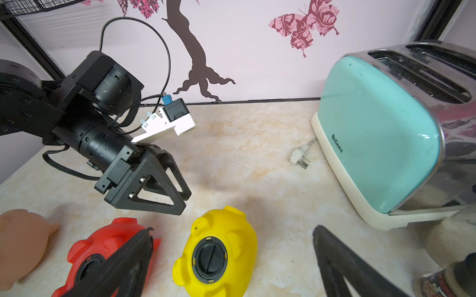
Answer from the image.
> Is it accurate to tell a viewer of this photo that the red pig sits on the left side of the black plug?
Yes.
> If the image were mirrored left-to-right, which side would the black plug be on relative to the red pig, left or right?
Left.
